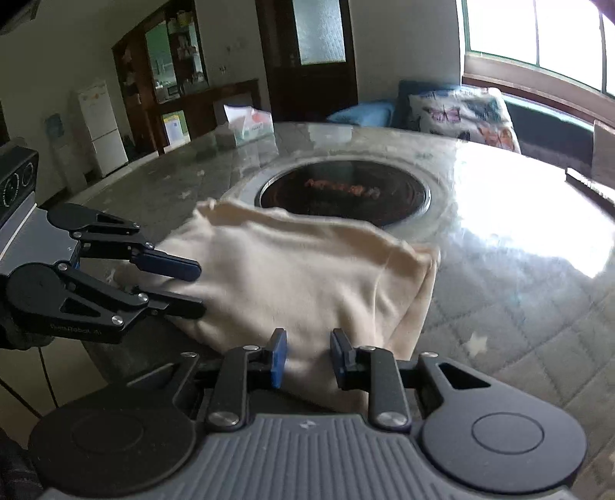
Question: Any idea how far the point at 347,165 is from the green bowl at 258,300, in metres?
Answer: I'd need a view that shows the green bowl, and this one doesn't.

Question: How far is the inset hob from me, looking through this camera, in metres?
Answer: 0.37 m.

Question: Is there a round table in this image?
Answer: Yes.

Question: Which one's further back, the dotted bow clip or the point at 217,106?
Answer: This image doesn't seem to have a dotted bow clip in it.

